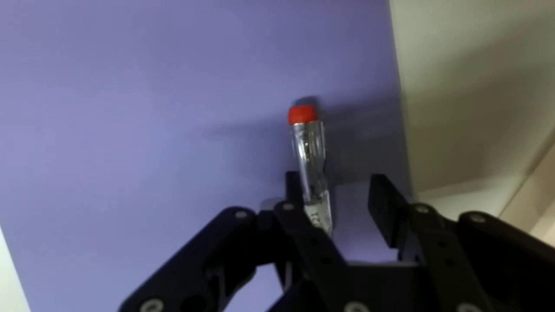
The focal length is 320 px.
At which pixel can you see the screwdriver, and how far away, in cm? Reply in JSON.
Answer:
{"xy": [310, 158], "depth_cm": 16.9}

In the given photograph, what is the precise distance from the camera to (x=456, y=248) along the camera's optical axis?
0.311 ft

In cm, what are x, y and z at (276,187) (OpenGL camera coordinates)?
(-0.2, -1.8, -18.9)

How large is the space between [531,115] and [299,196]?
0.137 m

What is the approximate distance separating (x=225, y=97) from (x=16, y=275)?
18.9 cm

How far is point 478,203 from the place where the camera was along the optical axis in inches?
7.15

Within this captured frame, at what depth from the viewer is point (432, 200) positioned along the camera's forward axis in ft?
0.603

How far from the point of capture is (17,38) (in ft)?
0.601

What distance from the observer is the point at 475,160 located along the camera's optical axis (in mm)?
178

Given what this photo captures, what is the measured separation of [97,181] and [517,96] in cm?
24.6

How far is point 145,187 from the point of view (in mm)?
195

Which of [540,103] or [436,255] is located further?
[540,103]

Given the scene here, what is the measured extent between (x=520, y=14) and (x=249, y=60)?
0.141m

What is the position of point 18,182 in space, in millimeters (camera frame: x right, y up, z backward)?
(-164, -16, -201)

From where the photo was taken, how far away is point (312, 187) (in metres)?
0.171

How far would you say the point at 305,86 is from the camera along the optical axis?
0.177 metres

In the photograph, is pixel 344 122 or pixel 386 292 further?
pixel 344 122

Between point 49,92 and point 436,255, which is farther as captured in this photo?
point 49,92
